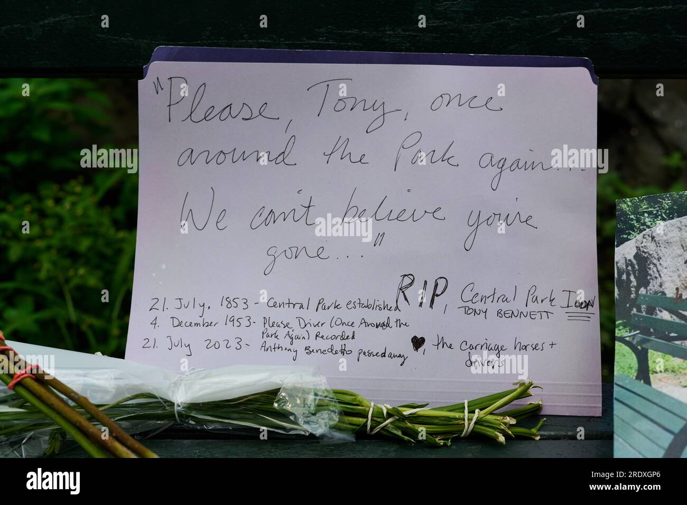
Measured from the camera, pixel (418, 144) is 58 cm away.
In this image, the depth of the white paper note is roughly 58 cm.
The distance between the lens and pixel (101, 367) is 57 cm.
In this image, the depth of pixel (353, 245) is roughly 58 cm.
